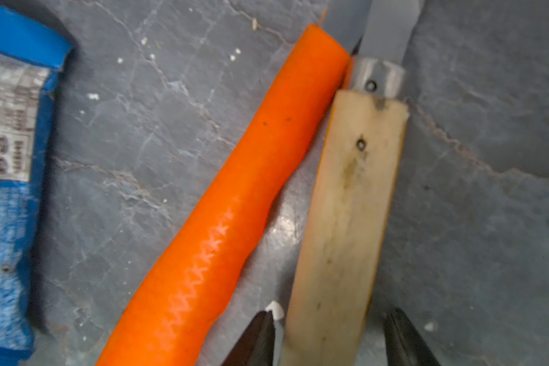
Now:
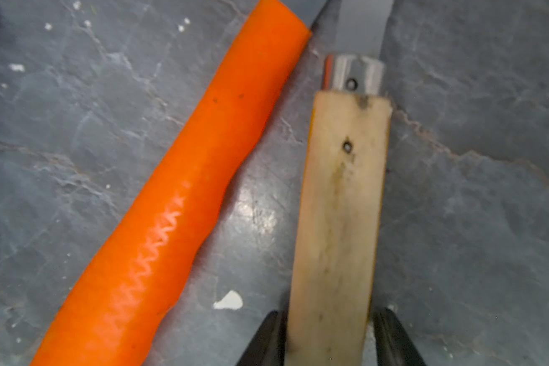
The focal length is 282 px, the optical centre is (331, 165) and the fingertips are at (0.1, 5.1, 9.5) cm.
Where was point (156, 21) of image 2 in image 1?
[211, 52]
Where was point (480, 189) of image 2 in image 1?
[523, 207]
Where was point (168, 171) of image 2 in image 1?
[220, 188]
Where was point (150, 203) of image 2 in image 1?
[205, 217]
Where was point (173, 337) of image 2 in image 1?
[219, 344]
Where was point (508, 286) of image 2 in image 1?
out of view
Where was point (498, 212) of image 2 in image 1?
[543, 231]
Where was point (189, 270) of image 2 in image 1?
[236, 280]
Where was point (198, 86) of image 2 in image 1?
[247, 109]
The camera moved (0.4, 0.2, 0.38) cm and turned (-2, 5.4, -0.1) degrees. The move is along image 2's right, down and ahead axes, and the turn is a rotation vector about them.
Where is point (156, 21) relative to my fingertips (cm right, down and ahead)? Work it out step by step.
In image 1: (211, 52)
Lens distortion: small
Corrected for the turn = (211, 52) rotated by (2, -5.4, 0.1) degrees = (176, 35)
Disparity in x = 176 - 156 = 20 px
Pixels from centre = 176 - 331 = -155 px
Depth = (focal length * move right - pixels from centre * move ahead) / disparity = (282 * 0.4 - (-155) * 0.38) / 20 = (112.8 - (-58.9)) / 20 = 171.7 / 20 = 8.6 cm
Right of the camera ≈ -5.3 cm
Down from the camera ≈ -4.1 cm
Offset = (right, down, depth) - fingertips = (-5.3, -4.1, 8.6) - (0.1, 5.1, 9.5) = (-5.4, -9.2, -0.9) cm
Between the fingers? no
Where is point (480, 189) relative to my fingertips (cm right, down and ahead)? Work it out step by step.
In image 1: (523, 207)
Lens distortion: small
Corrected for the turn = (523, 207) rotated by (2, -5.4, 0.1) degrees = (486, 195)
Disparity in x = 486 - 480 = 6 px, too small to triangulate
Depth by eye ≈ 8.5 cm
Right of the camera = (x - centre x) * depth / focal length = (480 - 331) * 8.5 / 282 = 4.5 cm
Down from the camera = (y - centre y) * depth / focal length = (189 - 165) * 8.5 / 282 = 0.7 cm
Offset = (right, down, depth) - fingertips = (4.5, 0.7, 8.5) - (0.1, 5.1, 9.5) = (4.4, -4.4, -1.0) cm
Between the fingers? no
